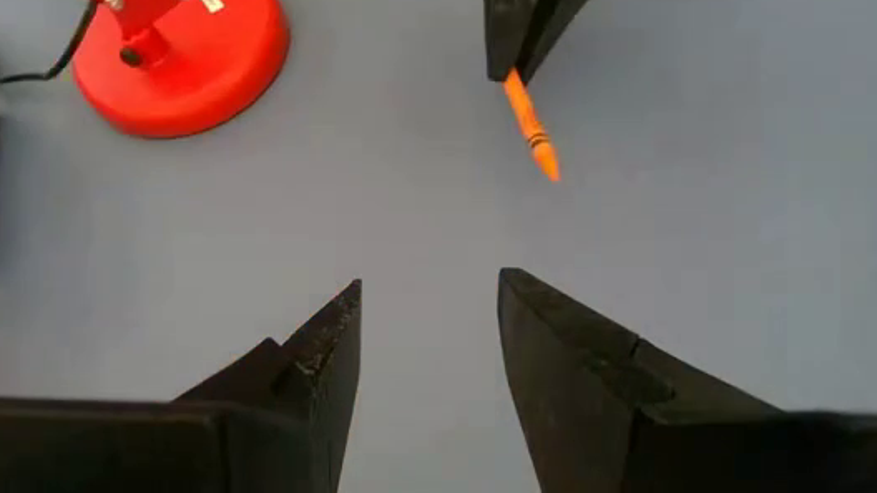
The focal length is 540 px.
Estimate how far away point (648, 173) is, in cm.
29.1
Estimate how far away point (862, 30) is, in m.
0.31
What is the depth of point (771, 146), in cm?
28.8
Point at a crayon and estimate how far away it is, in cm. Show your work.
Pixel: (529, 130)
Edges: (506, 75), (556, 180)
Size in the image = √((556 − 506)² + (180 − 75)²) = 116 px
True size ≈ 5.7 cm
Depth = focal length × true size ÷ size in the image = 540 × 5.7 ÷ 116 = 26.5 cm
